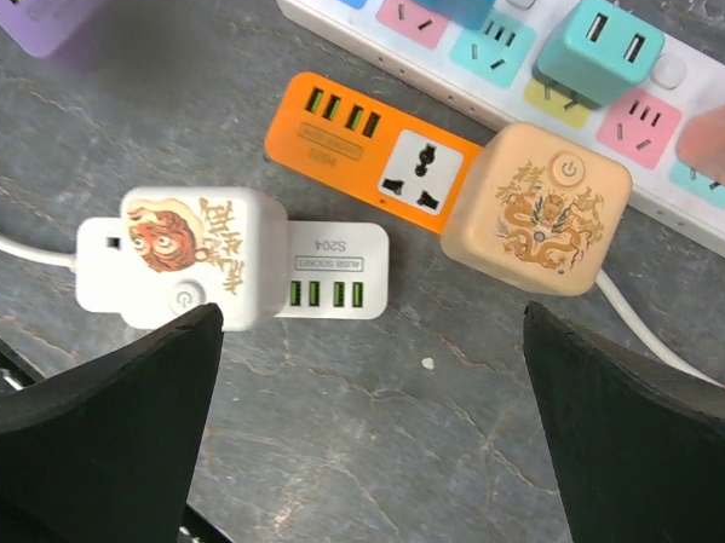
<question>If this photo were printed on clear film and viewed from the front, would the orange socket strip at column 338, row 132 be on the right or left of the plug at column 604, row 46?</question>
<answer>left</answer>
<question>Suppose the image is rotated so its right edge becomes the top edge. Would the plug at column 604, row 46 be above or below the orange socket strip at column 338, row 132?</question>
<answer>above</answer>
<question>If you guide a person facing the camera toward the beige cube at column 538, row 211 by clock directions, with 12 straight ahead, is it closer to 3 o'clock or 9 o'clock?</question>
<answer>9 o'clock</answer>
